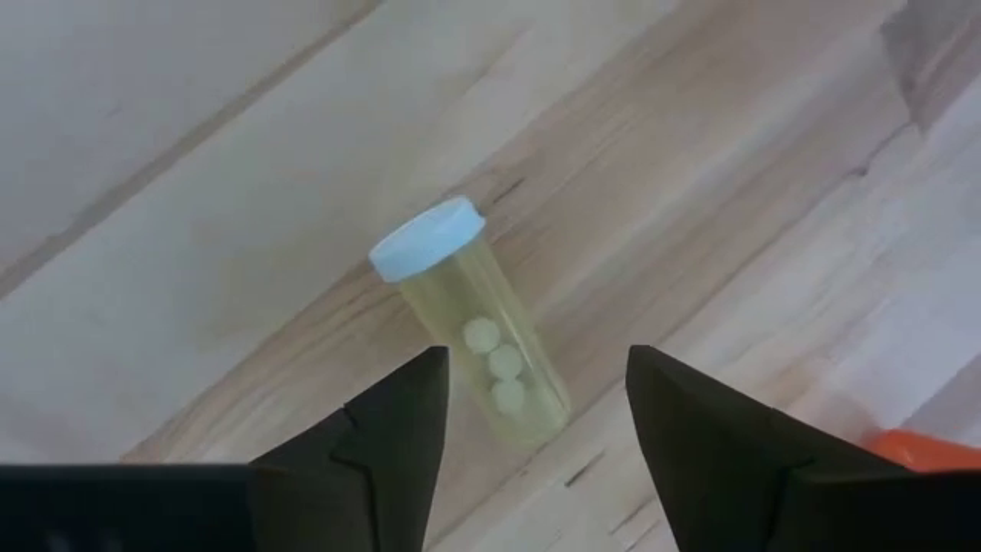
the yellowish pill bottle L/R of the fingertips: left
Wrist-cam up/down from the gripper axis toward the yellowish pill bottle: up
